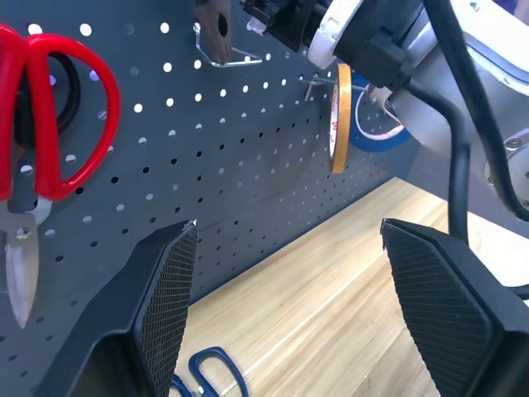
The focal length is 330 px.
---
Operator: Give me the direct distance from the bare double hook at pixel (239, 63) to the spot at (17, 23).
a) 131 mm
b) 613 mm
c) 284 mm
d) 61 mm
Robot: a
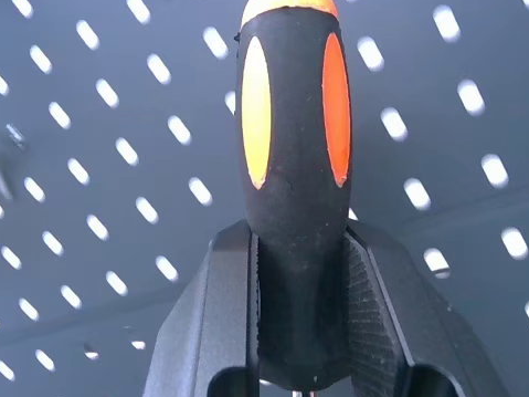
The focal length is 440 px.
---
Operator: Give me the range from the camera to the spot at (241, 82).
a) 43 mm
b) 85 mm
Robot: b
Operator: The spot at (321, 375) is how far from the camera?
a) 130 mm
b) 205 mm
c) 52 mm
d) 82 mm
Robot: d
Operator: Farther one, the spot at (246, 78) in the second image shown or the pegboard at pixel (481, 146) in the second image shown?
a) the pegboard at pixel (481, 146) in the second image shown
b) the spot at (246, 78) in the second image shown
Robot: a
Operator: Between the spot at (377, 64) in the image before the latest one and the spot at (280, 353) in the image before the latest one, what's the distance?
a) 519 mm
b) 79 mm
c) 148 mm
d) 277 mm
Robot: d
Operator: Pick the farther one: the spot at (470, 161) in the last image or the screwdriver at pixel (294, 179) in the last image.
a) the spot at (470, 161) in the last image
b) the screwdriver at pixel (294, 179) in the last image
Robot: a
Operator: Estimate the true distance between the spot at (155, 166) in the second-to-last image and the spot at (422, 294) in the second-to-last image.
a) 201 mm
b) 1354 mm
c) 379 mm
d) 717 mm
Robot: a
